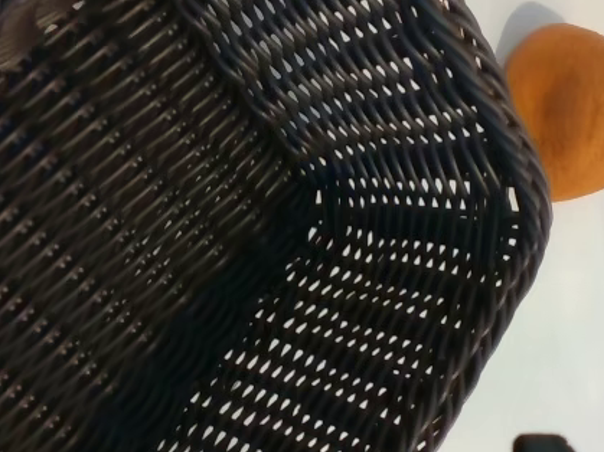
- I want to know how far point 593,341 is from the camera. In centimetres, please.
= 55.0
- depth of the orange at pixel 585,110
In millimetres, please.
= 403
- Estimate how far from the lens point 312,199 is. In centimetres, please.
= 35.1
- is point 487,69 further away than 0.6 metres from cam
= No.
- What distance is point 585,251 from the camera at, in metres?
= 0.527
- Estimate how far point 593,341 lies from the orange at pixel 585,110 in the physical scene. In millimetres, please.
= 221
